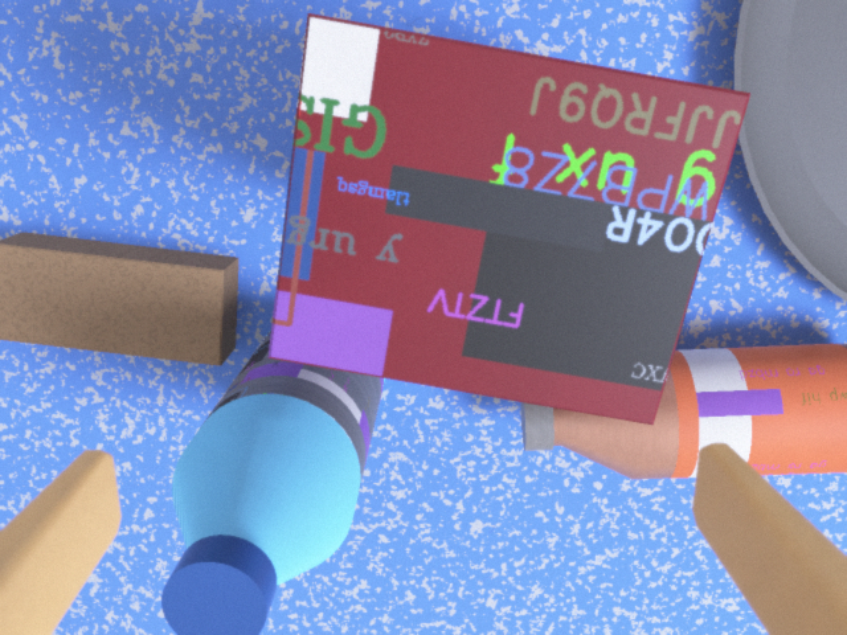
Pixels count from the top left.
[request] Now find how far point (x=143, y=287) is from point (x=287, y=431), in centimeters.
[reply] 14.0
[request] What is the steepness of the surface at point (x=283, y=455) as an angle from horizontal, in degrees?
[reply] 63
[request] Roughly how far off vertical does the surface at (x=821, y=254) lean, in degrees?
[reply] 62
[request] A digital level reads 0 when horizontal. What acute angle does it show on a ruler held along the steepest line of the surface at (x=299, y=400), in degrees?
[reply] 89
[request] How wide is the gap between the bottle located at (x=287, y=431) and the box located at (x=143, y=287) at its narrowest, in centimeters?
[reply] 1.3
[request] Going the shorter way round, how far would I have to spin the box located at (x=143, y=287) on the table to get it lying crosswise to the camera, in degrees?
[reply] 6
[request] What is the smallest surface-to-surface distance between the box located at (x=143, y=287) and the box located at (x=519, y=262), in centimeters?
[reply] 6.6
